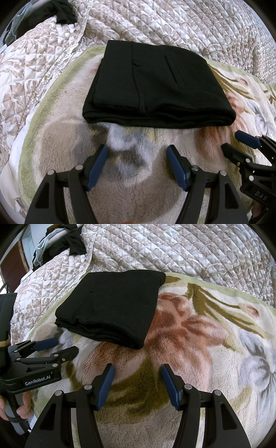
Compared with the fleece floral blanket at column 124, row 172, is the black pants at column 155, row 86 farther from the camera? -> yes
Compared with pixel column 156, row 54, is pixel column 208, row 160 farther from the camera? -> no
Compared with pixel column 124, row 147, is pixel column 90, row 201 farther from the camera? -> no
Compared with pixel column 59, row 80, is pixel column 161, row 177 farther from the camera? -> no
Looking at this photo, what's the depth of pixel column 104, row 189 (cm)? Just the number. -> 8.6
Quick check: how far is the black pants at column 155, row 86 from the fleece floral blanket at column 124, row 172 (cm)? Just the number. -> 11.1
